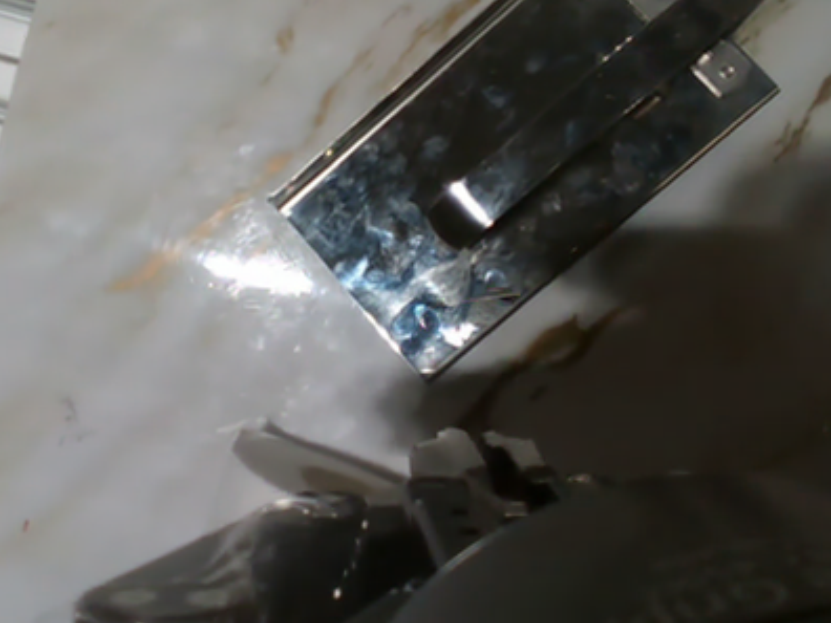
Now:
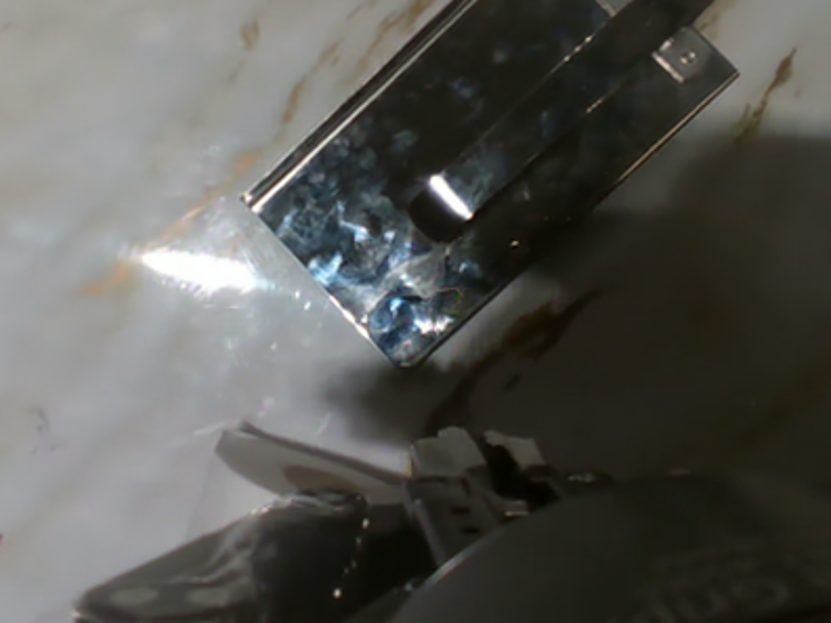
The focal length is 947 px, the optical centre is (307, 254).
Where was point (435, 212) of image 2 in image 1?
[456, 219]
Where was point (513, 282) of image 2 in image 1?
[539, 293]
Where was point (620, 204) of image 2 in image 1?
[653, 219]
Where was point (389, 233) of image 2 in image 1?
[415, 239]
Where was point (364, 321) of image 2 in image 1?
[387, 327]
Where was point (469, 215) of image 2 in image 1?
[489, 222]
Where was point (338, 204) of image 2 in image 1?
[366, 209]
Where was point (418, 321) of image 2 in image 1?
[442, 329]
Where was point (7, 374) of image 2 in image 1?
[38, 364]
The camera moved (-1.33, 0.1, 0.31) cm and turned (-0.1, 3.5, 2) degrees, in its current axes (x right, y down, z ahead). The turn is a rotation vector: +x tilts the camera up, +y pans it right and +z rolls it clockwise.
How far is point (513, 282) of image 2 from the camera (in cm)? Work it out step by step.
In image 1: (539, 293)
Lens distortion: small
Corrected for the turn = (539, 293) rotated by (0.1, -3.5, -2) degrees = (480, 284)
Shift in x = 480 - 513 = -33 px
Pixels from centre = 480 - 307 = 173 px
Depth = (focal length × move right - pixels from centre × move ahead) / shift = (947 × (-1.33) - 173 × 0.31) / (-33) = (-1259.51 - 53.63) / (-33) = -1313.14 / (-33) = 39.8 cm
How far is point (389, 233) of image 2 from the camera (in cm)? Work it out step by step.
In image 1: (415, 239)
Lens distortion: small
Corrected for the turn = (415, 239) rotated by (0.1, -3.5, -2) degrees = (356, 235)
Shift in x = 356 - 389 = -33 px
Pixels from centre = 356 - 307 = 49 px
Depth = (focal length × move right - pixels from centre × move ahead) / shift = (947 × (-1.33) - 49 × 0.31) / (-33) = (-1259.51 - 15.19) / (-33) = -1274.7 / (-33) = 38.6 cm
